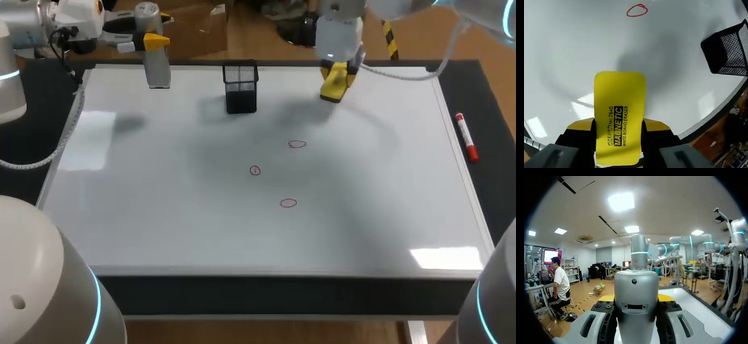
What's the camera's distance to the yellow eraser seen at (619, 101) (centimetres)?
9.6

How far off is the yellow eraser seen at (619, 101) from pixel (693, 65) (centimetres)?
16.3

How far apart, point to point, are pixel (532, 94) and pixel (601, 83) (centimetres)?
19.8

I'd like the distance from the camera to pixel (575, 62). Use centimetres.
16.3

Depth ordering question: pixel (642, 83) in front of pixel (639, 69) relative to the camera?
yes

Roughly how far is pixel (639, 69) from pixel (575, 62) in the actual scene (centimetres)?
10.7

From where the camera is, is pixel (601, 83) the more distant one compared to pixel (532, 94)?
no

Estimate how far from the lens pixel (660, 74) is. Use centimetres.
18.3

